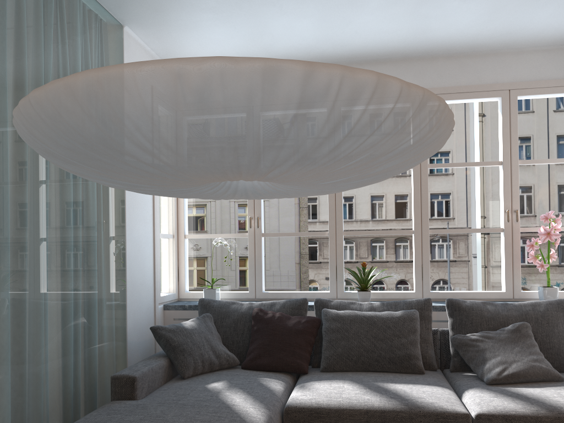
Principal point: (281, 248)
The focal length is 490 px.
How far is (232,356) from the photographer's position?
129 inches

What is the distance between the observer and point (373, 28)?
3.43 m

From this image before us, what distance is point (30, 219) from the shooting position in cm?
236

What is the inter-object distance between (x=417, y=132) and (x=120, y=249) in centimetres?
242

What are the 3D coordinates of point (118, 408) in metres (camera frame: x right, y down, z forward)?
(-0.83, 0.81, 2.47)

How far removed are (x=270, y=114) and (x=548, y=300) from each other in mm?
2886

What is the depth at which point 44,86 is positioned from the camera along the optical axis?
3.91ft

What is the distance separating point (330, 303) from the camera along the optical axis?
3479 mm

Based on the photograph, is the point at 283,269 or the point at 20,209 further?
the point at 283,269

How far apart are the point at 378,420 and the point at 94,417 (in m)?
1.40

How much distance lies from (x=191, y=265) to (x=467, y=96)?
61.6 meters

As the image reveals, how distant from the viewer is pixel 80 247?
2.79 meters

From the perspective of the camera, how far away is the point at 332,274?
405 centimetres

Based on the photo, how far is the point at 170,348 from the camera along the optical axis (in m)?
3.11

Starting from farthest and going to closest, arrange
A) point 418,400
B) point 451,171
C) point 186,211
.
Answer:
point 451,171, point 186,211, point 418,400

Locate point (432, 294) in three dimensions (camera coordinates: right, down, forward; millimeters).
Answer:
(1207, 377, 3918)

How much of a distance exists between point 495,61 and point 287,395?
3.04 m

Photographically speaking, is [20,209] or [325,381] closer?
[20,209]

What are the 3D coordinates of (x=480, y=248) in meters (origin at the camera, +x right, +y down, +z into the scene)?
(10.40, 0.00, 25.58)

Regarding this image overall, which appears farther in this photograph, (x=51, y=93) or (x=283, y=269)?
(x=283, y=269)

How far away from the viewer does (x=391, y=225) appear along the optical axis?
2258 inches

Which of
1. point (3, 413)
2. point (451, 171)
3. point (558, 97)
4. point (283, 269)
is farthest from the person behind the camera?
point (283, 269)

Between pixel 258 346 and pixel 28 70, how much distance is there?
2069 millimetres
